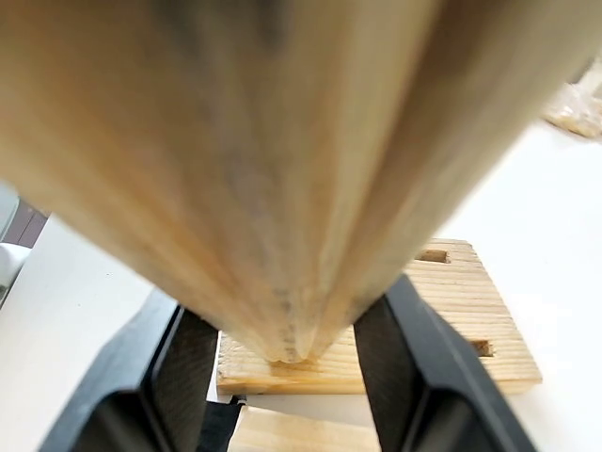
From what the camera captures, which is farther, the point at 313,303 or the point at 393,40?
the point at 313,303

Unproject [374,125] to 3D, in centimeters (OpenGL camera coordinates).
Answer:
(1.1, 1.6, -3.9)

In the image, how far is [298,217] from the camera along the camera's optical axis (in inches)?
1.88

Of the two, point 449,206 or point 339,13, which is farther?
point 449,206

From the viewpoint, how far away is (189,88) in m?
0.035

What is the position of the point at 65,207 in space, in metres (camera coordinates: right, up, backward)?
(-0.035, 0.005, -0.044)

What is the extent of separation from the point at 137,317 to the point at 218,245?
0.030m

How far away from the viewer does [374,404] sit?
0.072 meters

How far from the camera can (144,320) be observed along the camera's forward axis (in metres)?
0.064

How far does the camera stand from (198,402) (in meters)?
0.072

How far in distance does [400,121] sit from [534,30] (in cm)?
1.8

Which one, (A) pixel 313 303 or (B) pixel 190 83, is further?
(A) pixel 313 303

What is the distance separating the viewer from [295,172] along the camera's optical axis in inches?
1.66

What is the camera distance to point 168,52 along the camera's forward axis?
0.109 feet

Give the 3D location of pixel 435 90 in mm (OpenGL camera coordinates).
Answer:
(18, 19, -37)

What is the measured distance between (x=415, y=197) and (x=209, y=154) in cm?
3.3

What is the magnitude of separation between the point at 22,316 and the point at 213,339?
0.671 feet

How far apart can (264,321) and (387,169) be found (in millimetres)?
46

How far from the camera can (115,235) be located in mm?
48

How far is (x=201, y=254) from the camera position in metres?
0.054

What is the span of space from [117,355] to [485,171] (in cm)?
7.8
